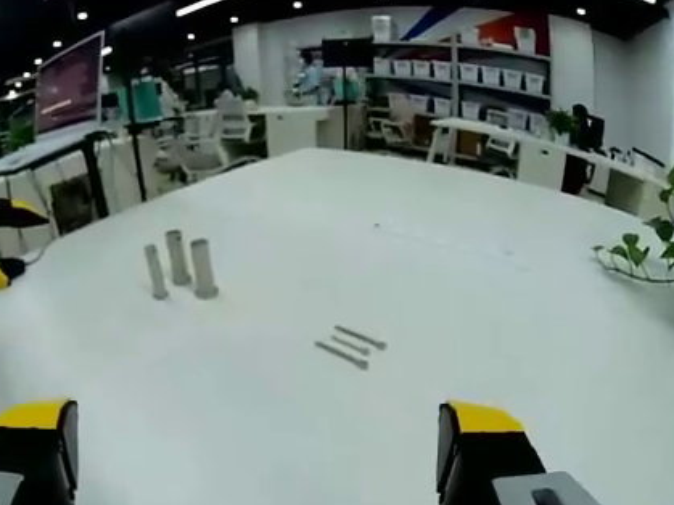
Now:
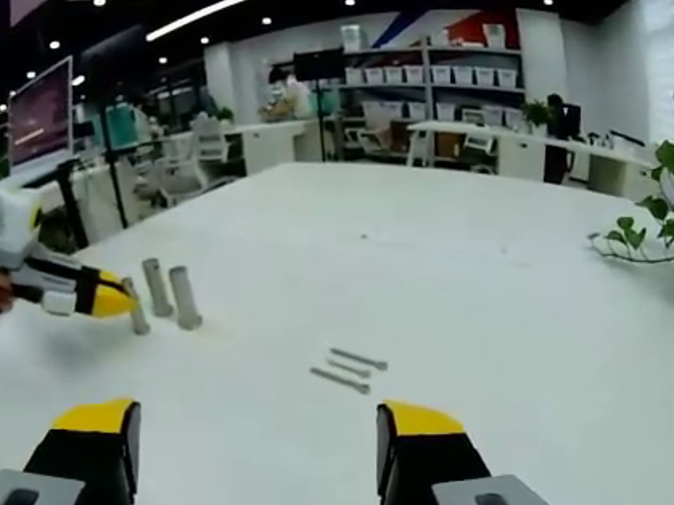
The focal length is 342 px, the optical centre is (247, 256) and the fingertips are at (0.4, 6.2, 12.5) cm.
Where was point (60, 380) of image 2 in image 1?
[79, 340]
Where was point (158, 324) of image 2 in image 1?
[176, 291]
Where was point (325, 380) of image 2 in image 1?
[328, 354]
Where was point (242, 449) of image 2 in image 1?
[246, 411]
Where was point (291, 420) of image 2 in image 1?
[295, 388]
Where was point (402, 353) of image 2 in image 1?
[403, 336]
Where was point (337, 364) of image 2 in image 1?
[339, 340]
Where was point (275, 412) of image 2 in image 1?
[280, 380]
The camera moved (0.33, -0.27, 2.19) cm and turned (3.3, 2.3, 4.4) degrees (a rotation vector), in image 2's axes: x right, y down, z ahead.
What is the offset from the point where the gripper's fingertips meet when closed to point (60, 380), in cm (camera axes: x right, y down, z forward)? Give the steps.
In image 1: (79, 340)
Lens distortion: too large to triangulate
Estimated depth ≈ 28.4 cm
Right of the camera ≈ -18.4 cm
Down from the camera ≈ 12.2 cm
Offset = (right, down, depth) − fingertips = (-18.4, 12.2, 28.4) − (0.4, 6.2, 12.5) = (-18.8, 6.0, 15.9) cm
Between the fingers? no
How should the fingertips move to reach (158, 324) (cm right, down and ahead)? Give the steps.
In image 1: (176, 291)
Lens distortion: small
Without the rotation = (176, 291) rotated by (-3.3, -2.3, -4.4) degrees = (165, 317)
Parallax in x = 165 − 158 = 7 px, too small to triangulate
Estimated depth ≈ 36.0 cm
Right of the camera ≈ -9.7 cm
Down from the camera ≈ 7.4 cm
Offset = (right, down, depth) − fingertips = (-9.7, 7.4, 36.0) − (0.4, 6.2, 12.5) = (-10.1, 1.2, 23.5) cm
Between the fingers? no
